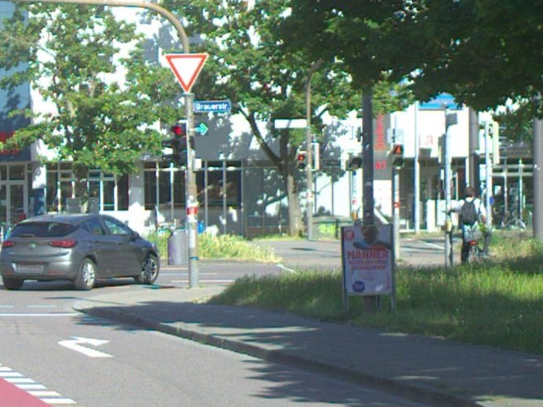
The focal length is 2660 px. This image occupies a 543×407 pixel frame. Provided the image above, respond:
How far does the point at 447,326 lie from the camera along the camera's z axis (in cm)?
3205

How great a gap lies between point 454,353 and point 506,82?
3.56 metres

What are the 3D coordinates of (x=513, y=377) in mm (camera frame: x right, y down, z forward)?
(2166, 1554, 24030)

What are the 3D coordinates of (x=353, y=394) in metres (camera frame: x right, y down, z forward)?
(0.74, 1.72, 24.20)

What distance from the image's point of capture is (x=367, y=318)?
1352 inches

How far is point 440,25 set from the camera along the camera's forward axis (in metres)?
32.7

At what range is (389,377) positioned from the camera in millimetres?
24734

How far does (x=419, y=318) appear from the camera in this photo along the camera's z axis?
33.9 m

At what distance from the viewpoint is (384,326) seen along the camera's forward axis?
33288mm

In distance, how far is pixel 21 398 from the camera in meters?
23.0

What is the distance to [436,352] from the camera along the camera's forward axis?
91.9 ft

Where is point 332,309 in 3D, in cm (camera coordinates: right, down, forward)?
(84, 146, 3678)

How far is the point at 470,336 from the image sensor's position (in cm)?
3041

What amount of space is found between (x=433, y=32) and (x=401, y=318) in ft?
14.8
